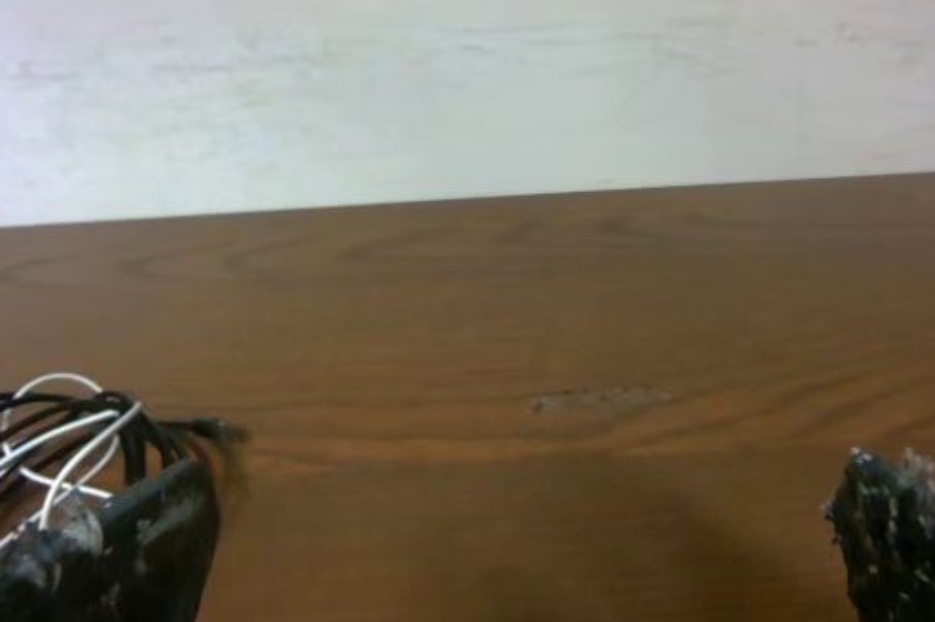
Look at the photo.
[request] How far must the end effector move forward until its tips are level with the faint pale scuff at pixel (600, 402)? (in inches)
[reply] Roughly 9.0 in
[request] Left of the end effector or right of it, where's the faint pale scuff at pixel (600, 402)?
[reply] Right
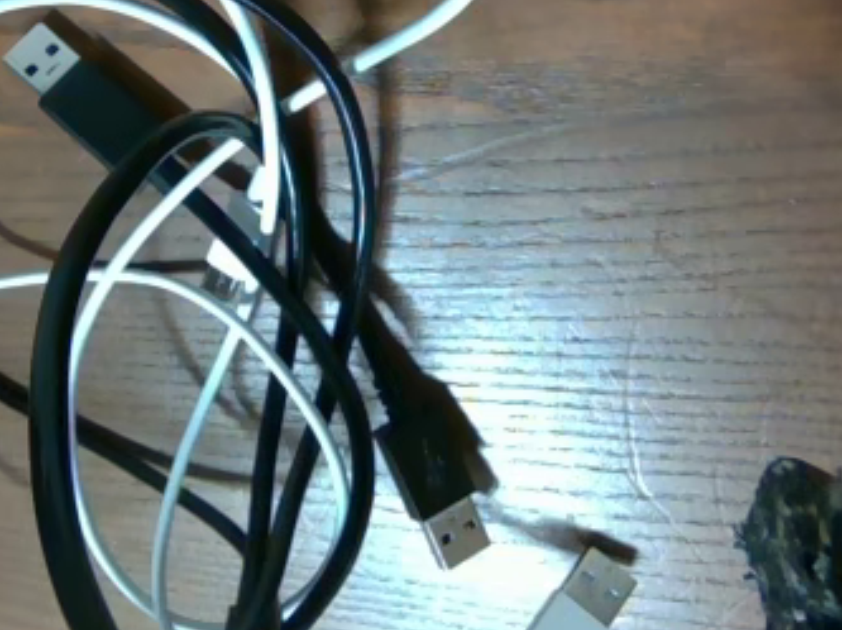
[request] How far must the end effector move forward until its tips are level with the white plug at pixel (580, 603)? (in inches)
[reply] Roughly 2.6 in
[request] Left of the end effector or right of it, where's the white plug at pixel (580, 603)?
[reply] Right
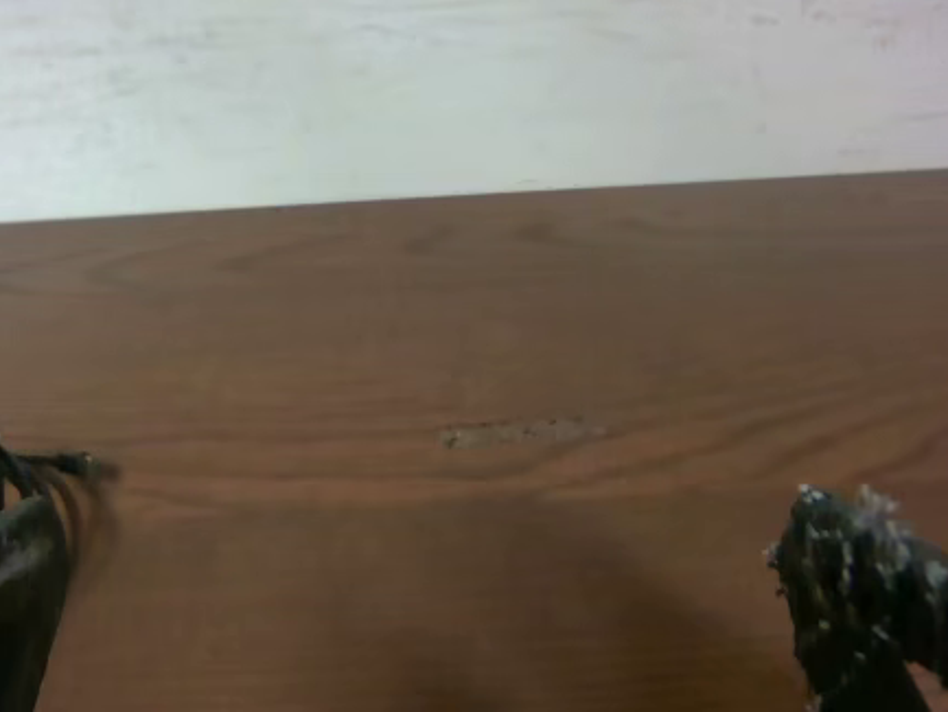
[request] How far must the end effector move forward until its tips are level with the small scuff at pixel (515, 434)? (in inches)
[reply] Roughly 9.0 in
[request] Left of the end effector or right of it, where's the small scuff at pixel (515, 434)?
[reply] Right
